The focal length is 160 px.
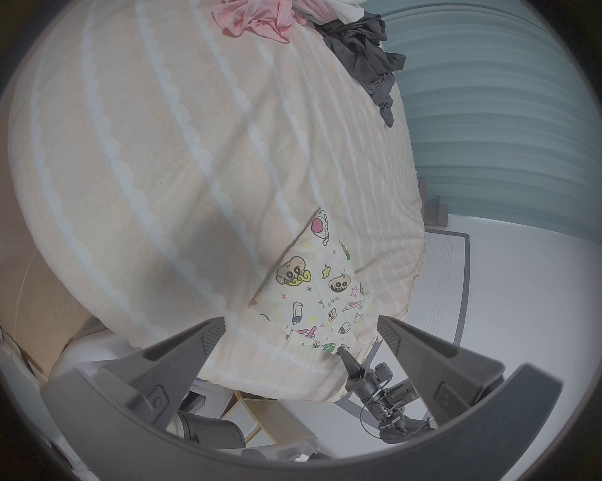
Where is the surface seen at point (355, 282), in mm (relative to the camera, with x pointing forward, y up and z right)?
(316, -86, 113)

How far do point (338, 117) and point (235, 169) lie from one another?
0.263 m

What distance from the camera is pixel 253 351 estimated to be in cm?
22.0

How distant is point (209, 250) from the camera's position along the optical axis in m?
0.165

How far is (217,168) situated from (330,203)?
0.207 metres

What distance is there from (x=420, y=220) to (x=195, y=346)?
1.066 m

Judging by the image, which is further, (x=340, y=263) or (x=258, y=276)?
(x=340, y=263)

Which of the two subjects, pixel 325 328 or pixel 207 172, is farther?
pixel 325 328

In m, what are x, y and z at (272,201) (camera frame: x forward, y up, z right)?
(0.215, 0.053, -0.037)

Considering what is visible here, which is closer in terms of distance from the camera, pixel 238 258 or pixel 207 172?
pixel 207 172

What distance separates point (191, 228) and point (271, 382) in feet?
1.064

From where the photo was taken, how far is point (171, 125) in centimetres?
11.3

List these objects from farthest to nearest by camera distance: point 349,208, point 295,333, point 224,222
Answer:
1. point 349,208
2. point 295,333
3. point 224,222

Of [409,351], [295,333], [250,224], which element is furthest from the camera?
[295,333]

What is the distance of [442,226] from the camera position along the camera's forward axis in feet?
3.782

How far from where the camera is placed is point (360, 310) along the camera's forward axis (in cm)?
37.5

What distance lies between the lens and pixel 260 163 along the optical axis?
0.192 meters

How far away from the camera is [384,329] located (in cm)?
8.4

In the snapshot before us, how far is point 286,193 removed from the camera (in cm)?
22.8

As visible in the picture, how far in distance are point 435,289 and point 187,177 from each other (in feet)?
4.189

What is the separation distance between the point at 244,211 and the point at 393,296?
65.1 cm

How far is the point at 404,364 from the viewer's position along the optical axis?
0.061m

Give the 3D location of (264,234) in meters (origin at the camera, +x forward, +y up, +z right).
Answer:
(0.213, 0.008, -0.047)
